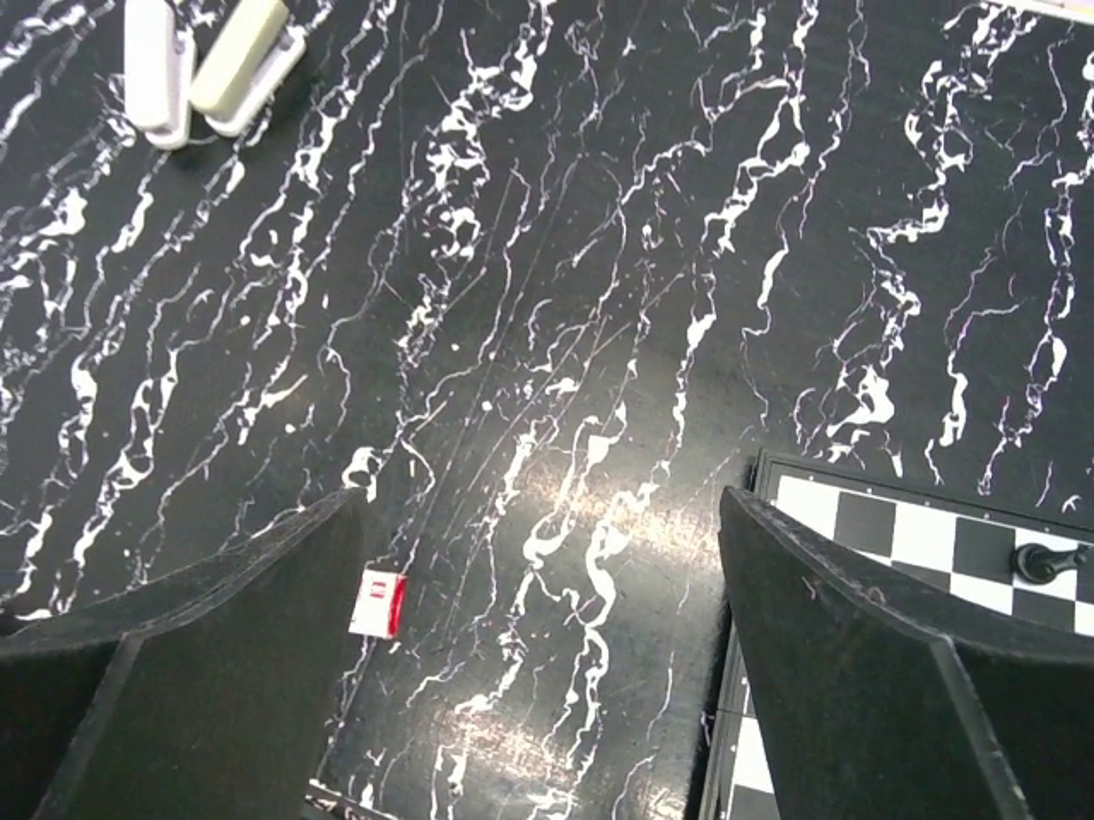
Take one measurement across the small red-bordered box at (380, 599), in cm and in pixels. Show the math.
Actual size ≈ 3.9 cm
Edges: (371, 635), (387, 572)
Size in the image = √((387 - 371)² + (635 - 572)²) = 65 px
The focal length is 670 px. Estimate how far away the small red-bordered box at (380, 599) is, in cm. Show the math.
Depth = focal length · actual size / size in the image = 670 · 3.9 / 65 = 40.2 cm
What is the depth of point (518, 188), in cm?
50.0
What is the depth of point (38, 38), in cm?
55.5
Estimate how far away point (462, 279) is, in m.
0.48
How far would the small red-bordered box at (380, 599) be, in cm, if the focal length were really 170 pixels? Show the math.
Depth = focal length · actual size / size in the image = 170 · 3.9 / 65 = 10.2 cm
